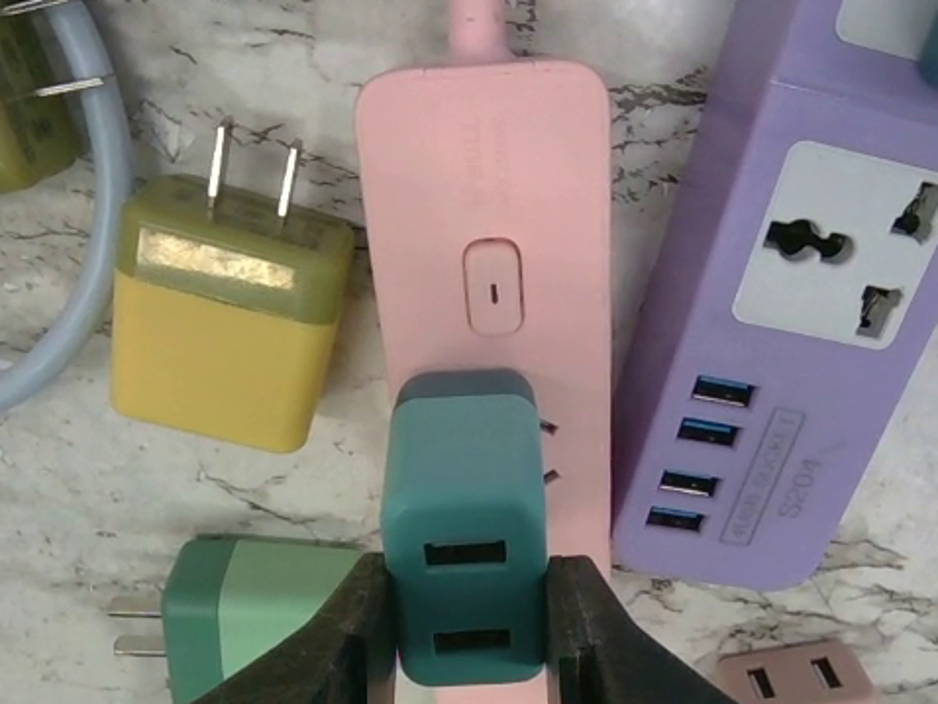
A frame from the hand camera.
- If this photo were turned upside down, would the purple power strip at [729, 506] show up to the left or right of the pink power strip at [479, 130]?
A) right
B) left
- B)
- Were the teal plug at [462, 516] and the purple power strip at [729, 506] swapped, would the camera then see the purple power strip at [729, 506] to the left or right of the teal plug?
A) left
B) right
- A)
